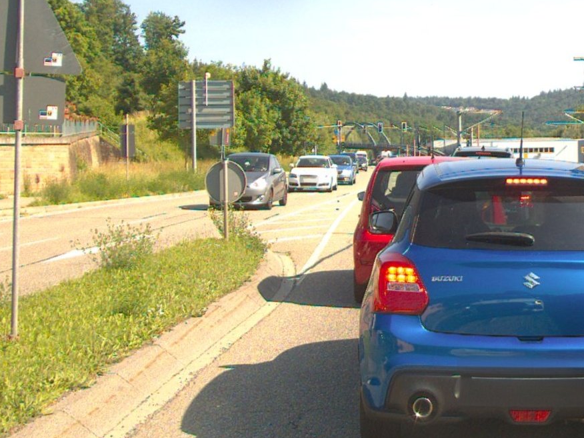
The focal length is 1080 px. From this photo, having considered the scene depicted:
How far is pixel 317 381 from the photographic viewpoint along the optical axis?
293 inches

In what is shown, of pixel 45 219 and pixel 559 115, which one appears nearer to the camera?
pixel 559 115

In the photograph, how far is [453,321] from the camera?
5.19 meters

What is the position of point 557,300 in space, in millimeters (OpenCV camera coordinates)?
(1271, 378, 5103)

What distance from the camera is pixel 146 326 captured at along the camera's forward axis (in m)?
8.72

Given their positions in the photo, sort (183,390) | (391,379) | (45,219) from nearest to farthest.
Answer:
(391,379), (183,390), (45,219)

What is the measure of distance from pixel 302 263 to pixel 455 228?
868 centimetres

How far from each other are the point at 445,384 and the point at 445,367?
2.9 inches

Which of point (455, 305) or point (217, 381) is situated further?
point (217, 381)

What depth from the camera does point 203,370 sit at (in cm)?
788

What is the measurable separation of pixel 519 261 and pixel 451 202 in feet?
1.43

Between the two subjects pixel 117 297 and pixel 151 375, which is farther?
pixel 117 297

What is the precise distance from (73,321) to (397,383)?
4087mm

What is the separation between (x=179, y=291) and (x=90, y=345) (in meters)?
2.94

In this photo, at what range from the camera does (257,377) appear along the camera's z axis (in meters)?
7.58

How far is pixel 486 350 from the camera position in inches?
201

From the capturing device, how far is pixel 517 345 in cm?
510

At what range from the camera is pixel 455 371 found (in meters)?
5.12

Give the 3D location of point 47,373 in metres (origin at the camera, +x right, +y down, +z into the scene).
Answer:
(-1.46, 0.89, 6.85)

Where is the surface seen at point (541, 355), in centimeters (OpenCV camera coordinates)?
(119, 62, 509)

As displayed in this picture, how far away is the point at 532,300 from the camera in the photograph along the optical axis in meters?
5.14

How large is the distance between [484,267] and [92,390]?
260 centimetres

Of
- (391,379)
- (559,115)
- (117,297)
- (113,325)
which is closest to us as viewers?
(391,379)
